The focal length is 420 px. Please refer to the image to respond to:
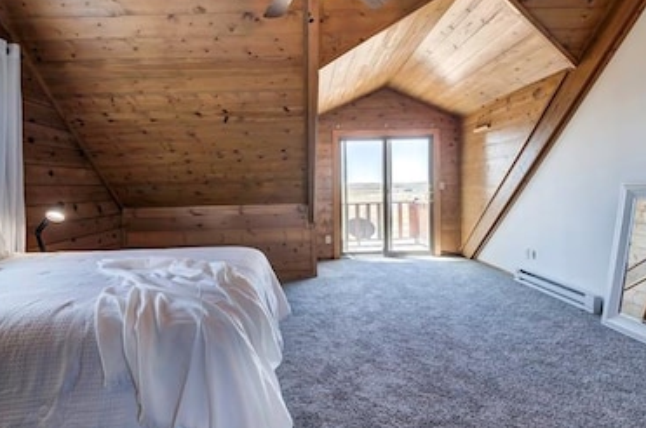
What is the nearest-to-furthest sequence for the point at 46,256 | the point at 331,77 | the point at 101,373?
the point at 101,373 < the point at 46,256 < the point at 331,77

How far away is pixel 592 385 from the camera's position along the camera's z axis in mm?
2253

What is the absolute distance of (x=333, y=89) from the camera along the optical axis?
458cm

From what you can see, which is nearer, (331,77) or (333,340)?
(333,340)

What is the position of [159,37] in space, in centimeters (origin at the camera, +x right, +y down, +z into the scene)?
(-120, -130, 295)

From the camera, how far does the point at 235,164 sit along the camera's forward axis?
4.23 meters

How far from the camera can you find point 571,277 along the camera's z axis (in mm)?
3818

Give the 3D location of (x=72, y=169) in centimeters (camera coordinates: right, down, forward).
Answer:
(-228, -42, 374)

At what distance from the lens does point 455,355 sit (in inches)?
104

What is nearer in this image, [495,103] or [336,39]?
[336,39]

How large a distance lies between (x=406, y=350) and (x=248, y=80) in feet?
7.71

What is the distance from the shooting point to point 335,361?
8.43 feet

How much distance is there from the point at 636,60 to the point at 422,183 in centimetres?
345

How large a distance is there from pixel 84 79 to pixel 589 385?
393 centimetres

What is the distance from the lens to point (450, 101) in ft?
18.4

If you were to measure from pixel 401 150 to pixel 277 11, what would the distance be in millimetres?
4391

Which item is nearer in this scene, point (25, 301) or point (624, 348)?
point (25, 301)

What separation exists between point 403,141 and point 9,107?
15.9 ft

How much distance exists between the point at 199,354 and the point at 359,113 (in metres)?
5.22

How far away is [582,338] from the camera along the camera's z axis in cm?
289

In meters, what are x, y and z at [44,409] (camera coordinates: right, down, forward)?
(-0.77, 0.53, 1.18)

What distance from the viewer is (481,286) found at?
14.4 feet

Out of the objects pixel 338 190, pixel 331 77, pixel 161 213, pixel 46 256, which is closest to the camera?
pixel 46 256
